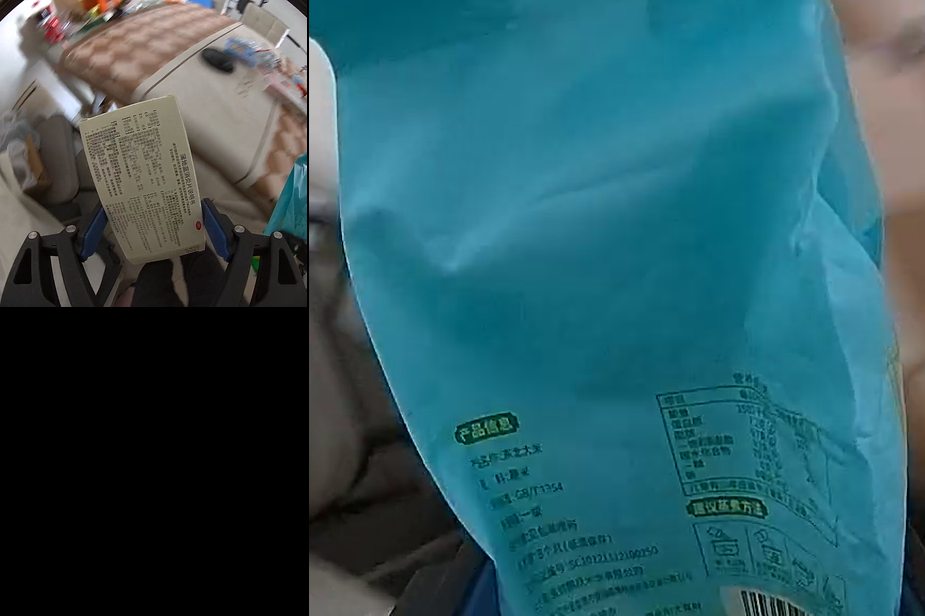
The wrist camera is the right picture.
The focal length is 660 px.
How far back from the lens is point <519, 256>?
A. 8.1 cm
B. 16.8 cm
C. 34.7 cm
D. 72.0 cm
A
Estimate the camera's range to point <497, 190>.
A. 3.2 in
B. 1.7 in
A
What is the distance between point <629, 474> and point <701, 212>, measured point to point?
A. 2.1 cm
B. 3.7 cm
B
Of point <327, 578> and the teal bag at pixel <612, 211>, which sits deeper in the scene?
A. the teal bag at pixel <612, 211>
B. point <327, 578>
B
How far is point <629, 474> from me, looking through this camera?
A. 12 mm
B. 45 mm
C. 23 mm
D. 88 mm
D
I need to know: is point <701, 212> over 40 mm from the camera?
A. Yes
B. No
A
